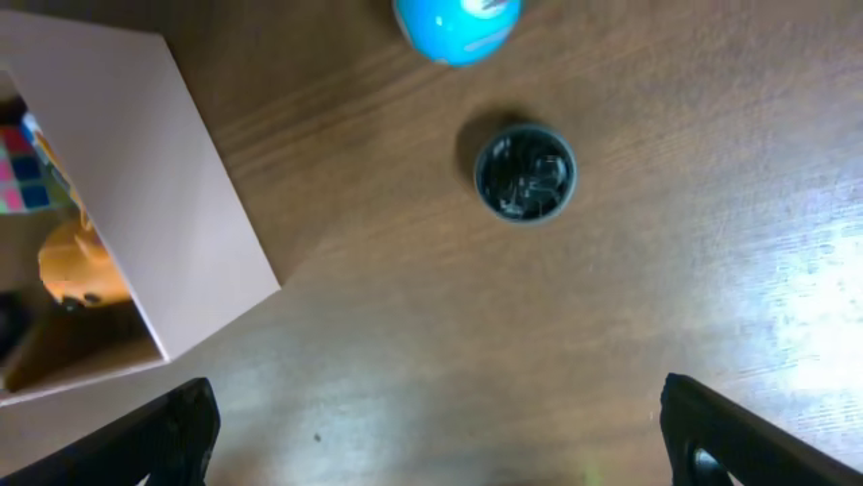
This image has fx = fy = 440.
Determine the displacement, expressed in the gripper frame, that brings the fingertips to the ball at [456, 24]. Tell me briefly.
1.2 cm right, 7.8 cm up and 14.2 cm forward in the gripper frame.

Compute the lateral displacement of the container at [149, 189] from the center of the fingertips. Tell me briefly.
Something like 16.1 cm left.

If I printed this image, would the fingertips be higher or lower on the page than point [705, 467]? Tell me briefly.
The fingertips are higher in the image.

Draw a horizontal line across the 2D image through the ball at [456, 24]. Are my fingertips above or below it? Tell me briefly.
In the 2D image, the fingertips are below the ball at [456, 24].

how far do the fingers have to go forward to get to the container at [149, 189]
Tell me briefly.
16.6 cm.

